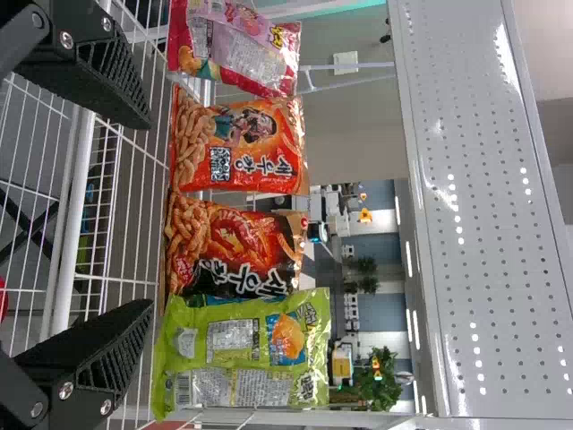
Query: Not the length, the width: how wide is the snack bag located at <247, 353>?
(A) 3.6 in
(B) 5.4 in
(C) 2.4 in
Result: (B) 5.4 in
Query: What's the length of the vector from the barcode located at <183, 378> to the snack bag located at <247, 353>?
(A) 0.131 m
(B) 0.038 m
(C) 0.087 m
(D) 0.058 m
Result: (C) 0.087 m
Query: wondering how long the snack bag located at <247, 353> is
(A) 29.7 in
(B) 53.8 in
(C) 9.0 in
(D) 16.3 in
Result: (C) 9.0 in
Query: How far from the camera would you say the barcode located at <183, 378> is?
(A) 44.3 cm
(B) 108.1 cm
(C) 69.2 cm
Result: (A) 44.3 cm
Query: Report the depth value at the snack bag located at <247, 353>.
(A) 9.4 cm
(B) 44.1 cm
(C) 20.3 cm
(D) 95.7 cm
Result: (B) 44.1 cm
